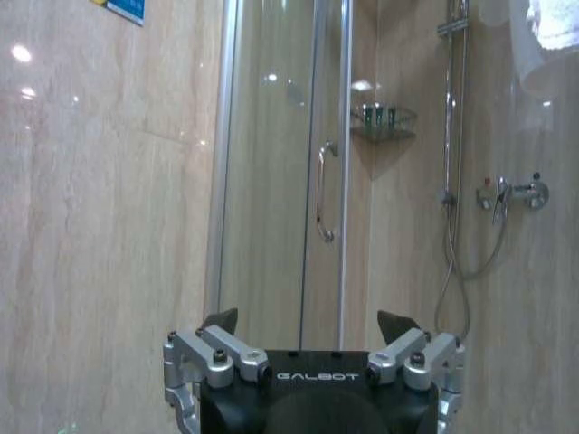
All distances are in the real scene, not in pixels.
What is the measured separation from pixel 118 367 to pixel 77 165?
388 mm

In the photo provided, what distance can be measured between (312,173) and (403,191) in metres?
0.89

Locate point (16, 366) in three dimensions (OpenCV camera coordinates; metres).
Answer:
(-0.588, 0.237, 0.617)

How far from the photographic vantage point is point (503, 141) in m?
1.11

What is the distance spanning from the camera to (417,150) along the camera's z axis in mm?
1350

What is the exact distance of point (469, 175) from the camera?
1.18 meters

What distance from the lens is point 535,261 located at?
1.01 metres

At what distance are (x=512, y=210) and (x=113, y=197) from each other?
4.235ft

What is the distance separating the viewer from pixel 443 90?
1277 mm

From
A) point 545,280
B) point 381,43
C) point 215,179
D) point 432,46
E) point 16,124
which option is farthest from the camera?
point 381,43

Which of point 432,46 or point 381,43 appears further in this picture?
point 381,43

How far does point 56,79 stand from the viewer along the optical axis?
66.0 cm

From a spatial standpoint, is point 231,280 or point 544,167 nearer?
point 231,280

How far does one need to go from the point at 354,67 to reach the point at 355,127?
211 millimetres

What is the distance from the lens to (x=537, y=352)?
3.227 feet

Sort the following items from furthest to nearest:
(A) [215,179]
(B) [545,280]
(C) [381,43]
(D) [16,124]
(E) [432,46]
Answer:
(C) [381,43], (E) [432,46], (B) [545,280], (A) [215,179], (D) [16,124]

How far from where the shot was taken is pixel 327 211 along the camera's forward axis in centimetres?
61.2

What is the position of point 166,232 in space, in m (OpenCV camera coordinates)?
(-0.359, 0.031, 0.818)

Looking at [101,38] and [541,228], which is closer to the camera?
[101,38]

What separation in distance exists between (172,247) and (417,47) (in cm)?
127.1

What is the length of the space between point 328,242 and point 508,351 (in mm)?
867

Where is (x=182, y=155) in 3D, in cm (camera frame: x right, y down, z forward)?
(-32.5, -13.5, 84.9)

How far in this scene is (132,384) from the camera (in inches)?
29.96
